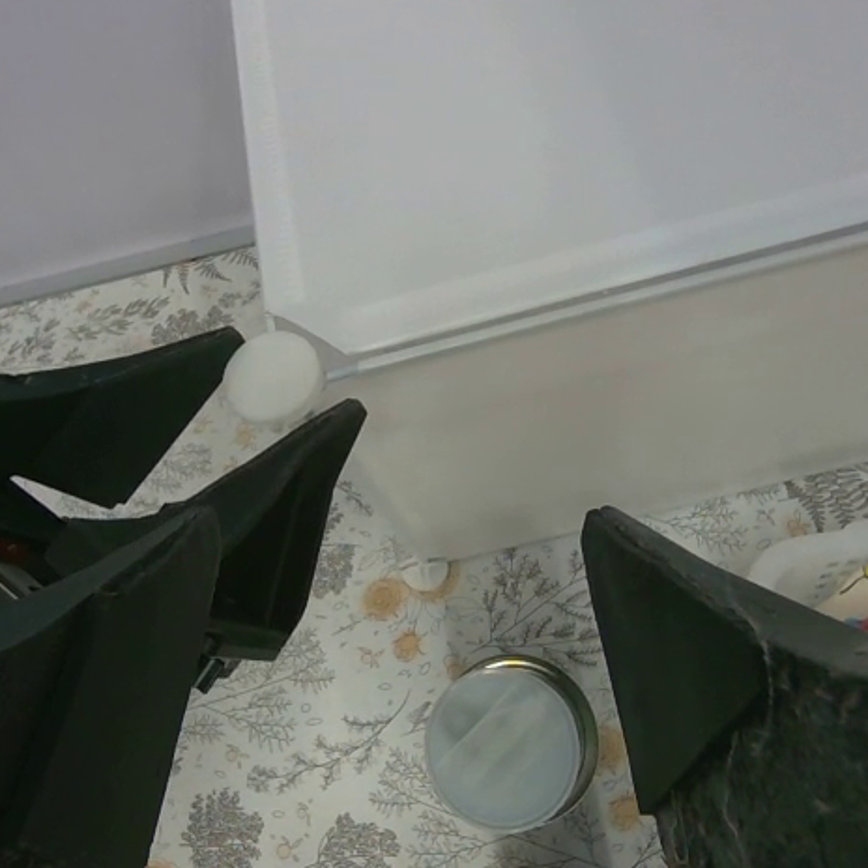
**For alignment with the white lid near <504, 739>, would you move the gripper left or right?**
Right, judging by the image.

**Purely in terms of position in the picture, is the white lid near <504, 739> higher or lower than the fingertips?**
The white lid near <504, 739> is lower in the picture.

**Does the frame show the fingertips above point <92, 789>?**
Yes.

